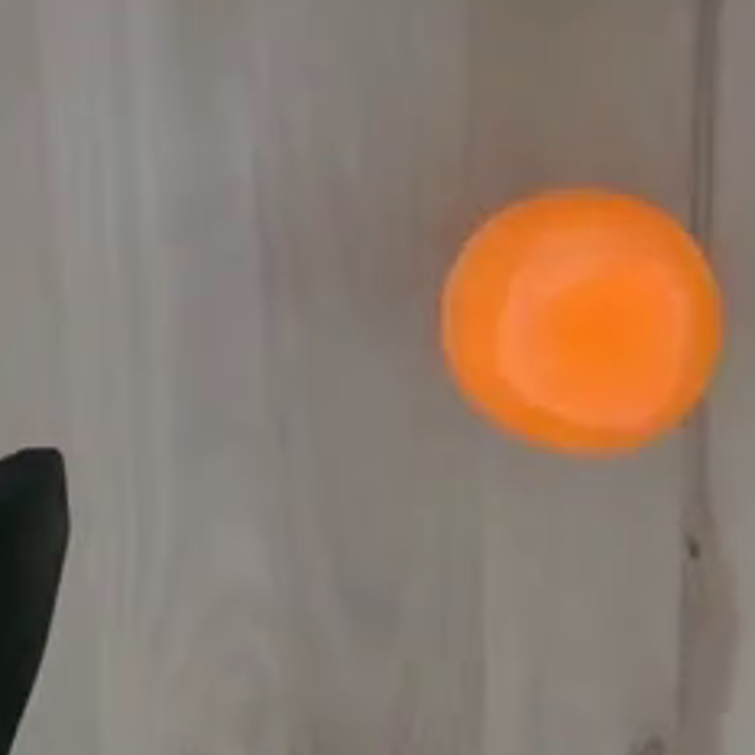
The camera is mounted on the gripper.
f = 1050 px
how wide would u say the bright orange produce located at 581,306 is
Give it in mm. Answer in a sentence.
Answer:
For the bright orange produce located at 581,306, the width is 51 millimeters.
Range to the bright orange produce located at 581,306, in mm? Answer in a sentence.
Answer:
From the viewpoint of this photo, the bright orange produce located at 581,306 is 189 millimeters away.
